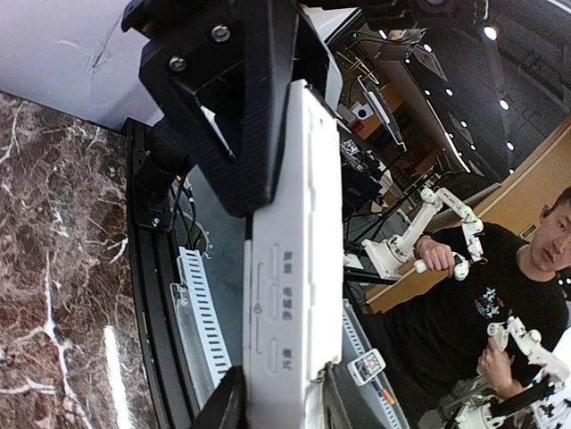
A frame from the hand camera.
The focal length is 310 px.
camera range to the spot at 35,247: 293 mm
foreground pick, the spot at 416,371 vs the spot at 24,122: The spot at 24,122
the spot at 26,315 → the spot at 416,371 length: 942 mm
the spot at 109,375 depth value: 267 mm
